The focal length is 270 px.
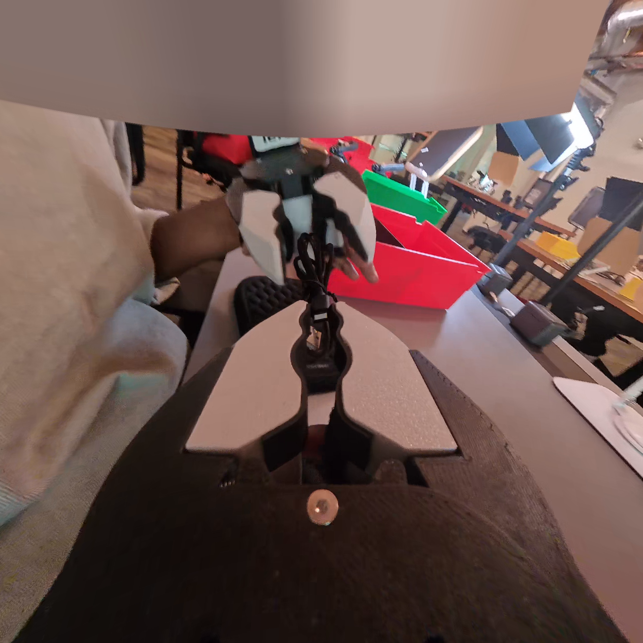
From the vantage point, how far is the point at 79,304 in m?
0.151

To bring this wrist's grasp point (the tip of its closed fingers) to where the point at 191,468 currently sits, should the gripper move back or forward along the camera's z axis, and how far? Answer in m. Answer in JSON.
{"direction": "back", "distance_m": 0.085}

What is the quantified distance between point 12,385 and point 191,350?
0.503 ft

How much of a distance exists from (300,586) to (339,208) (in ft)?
0.569

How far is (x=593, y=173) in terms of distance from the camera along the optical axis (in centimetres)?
417.5

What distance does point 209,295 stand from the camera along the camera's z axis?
410mm

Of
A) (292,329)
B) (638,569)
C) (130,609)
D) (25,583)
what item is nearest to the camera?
(130,609)

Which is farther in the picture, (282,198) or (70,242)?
(282,198)

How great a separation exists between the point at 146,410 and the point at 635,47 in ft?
19.942

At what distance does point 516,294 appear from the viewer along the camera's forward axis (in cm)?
286.9

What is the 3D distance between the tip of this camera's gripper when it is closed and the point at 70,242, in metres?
0.145

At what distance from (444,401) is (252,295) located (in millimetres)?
274

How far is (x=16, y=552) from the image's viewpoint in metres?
0.133

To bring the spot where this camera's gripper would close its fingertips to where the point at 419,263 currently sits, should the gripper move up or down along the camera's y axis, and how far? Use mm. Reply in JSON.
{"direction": "up", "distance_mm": 80}

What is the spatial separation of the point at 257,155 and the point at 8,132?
151mm

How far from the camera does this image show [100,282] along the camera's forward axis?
0.170 metres

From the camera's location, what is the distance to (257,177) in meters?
0.206

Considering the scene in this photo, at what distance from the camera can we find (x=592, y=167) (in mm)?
4212

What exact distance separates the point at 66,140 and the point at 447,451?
243 millimetres

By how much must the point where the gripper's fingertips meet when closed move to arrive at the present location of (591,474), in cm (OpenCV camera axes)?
(31.2, 18.5, 16.7)

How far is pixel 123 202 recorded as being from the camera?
0.199 m

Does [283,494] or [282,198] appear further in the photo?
[282,198]

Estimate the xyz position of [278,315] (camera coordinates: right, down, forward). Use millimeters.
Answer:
(-18, -2, 114)

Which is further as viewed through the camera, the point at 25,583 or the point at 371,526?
the point at 25,583

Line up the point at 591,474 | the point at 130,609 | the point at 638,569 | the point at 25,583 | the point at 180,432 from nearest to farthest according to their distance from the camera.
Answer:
the point at 130,609
the point at 180,432
the point at 25,583
the point at 638,569
the point at 591,474

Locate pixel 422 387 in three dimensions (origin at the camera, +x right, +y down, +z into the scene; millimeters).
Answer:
(30, 20, 80)

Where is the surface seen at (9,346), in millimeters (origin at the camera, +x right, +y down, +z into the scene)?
(-133, 11, 115)
